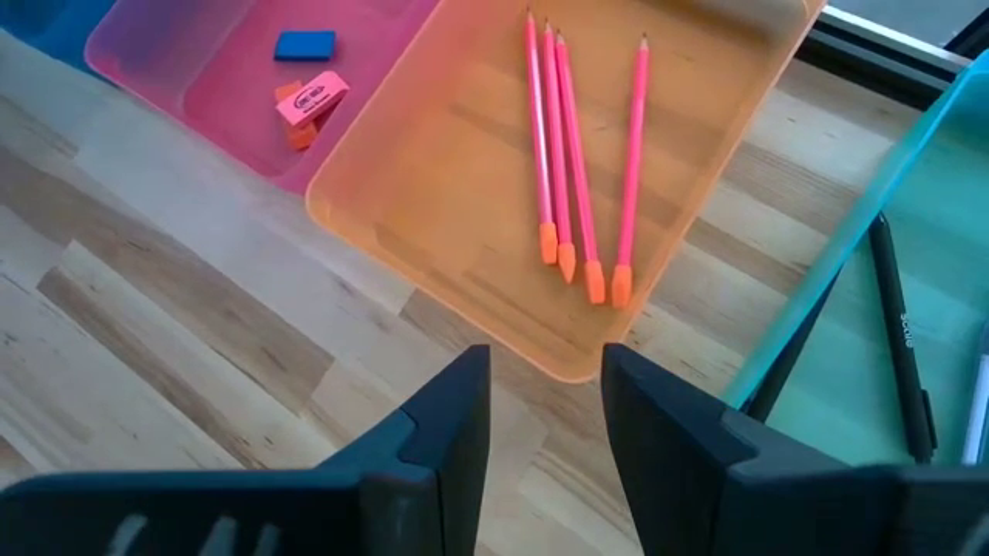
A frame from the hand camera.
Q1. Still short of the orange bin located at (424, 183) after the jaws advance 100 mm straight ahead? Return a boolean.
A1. True

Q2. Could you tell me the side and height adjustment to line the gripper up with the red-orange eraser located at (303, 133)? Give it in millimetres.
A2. left by 153, up by 29

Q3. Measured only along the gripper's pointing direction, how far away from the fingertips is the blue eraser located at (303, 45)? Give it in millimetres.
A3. 311

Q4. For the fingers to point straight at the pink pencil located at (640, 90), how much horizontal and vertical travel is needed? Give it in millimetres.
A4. right by 78, up by 57

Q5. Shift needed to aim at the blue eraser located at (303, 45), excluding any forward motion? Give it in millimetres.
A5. left by 160, up by 89

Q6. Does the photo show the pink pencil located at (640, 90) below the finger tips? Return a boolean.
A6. False

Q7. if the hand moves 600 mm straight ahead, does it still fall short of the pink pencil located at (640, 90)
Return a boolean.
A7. False

